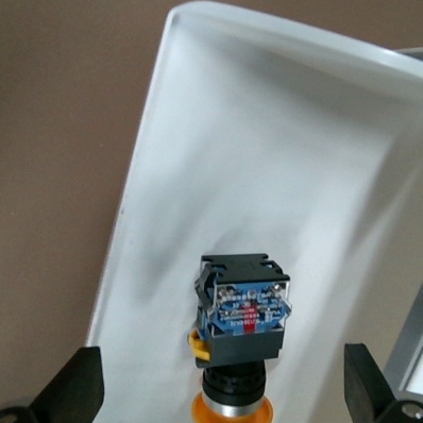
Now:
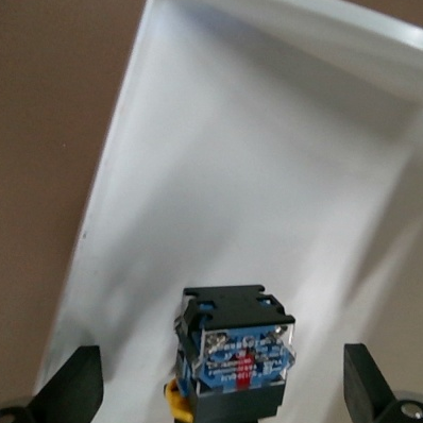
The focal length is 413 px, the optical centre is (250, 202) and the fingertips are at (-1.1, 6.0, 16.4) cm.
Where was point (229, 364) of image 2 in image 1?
[237, 312]
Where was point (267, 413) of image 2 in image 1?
[270, 355]
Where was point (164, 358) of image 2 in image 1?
[187, 314]
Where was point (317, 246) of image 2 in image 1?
[313, 220]
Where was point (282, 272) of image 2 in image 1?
[283, 243]
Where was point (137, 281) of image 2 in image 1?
[164, 249]
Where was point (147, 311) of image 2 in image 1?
[173, 274]
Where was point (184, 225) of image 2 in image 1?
[201, 205]
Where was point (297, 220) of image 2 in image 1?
[295, 198]
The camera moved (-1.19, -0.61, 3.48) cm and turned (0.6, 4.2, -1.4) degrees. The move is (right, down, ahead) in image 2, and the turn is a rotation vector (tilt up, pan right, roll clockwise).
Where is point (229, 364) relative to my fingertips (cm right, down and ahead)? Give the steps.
Same point in image 1: (237, 312)
Lens distortion: small
Corrected for the turn = (237, 312) rotated by (-0.6, -4.2, 1.4) degrees = (204, 317)
Parallax in y = 317 − 364 = -47 px
Pixels from centre = 317 − 202 = 115 px
Depth = (focal length × move down − pixels from centre × move ahead) ÷ parallax = (413 × (-0.61) − 115 × 3.48) ÷ (-47) = (-251.93 − 400.2) ÷ (-47) = -652.13 ÷ (-47) = 13.9 cm
Right of the camera = (x − centre x) × depth ÷ focal length = (229 − 250) × 13.9 ÷ 413 = -0.7 cm
Down from the camera = (y − centre y) × depth ÷ focal length = (364 − 202) × 13.9 ÷ 413 = 5.5 cm
From the fingertips = (right, down, depth) − fingertips = (-0.7, 5.5, 13.9) − (-1.1, 6.0, 16.4) = (0.4, -0.5, -2.5) cm
Between the fingers? yes
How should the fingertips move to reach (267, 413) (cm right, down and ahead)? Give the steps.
Same point in image 1: (270, 355)
Lens distortion: small
Corrected for the turn = (270, 355) rotated by (-0.6, -4.2, 1.4) degrees = (236, 360)
Parallax in y = 360 − 413 = -53 px
Pixels from centre = 360 − 202 = 158 px
Depth = (focal length × move down − pixels from centre × move ahead) ÷ parallax = (413 × (-0.61) − 158 × 3.48) ÷ (-53) = (-251.93 − 549.84) ÷ (-53) = -801.77 ÷ (-53) = 15.1 cm
Right of the camera = (x − centre x) × depth ÷ focal length = (267 − 250) × 15.1 ÷ 413 = 0.6 cm
Down from the camera = (y − centre y) × depth ÷ focal length = (413 − 202) × 15.1 ÷ 413 = 7.7 cm
From the fingertips = (right, down, depth) − fingertips = (0.6, 7.7, 15.1) − (-1.1, 6.0, 16.4) = (1.7, 1.7, -1.3) cm
Between the fingers? maybe
